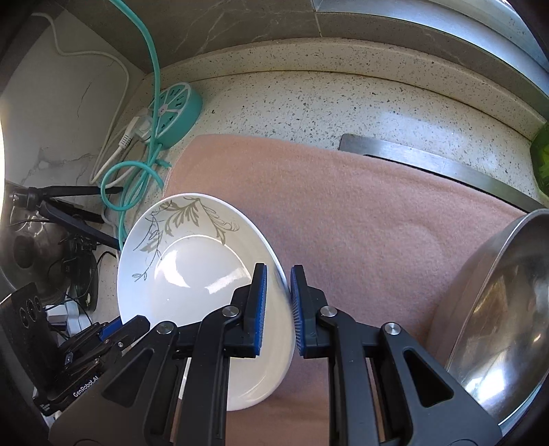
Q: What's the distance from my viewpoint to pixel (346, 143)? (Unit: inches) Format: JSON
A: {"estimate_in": 7.3}
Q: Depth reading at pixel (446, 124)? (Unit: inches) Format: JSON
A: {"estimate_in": 6.1}
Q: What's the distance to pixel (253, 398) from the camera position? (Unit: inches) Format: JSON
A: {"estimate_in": 4.0}
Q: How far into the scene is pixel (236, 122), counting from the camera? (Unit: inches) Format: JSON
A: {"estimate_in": 9.3}
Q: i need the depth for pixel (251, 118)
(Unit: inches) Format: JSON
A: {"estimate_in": 9.0}
